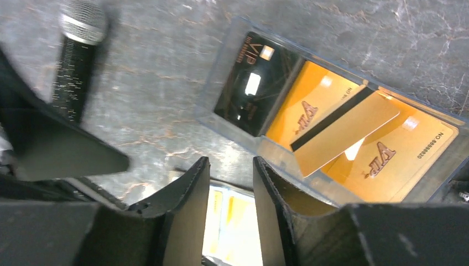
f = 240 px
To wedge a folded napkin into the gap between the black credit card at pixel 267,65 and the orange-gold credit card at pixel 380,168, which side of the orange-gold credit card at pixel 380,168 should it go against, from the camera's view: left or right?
left
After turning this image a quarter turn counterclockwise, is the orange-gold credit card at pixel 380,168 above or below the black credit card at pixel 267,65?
above
